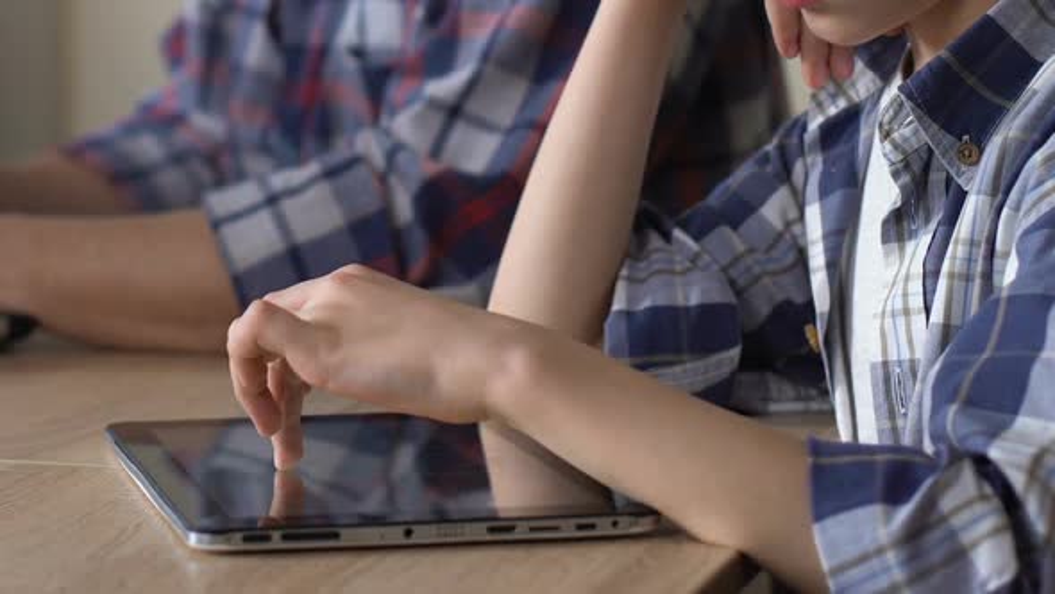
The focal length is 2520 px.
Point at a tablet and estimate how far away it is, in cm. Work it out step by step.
Location: (344, 485)
Edges: (124, 464), (655, 517)
Size in pixels = √((655 − 124)² + (517 − 464)²) = 534 px
Real size ≈ 24.0 cm
Distance = focal length × real size ÷ size in pixels = 2520 × 24.0 ÷ 534 = 113.3 cm
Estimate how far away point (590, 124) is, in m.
1.430
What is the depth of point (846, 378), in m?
1.367
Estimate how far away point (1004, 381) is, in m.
1.047
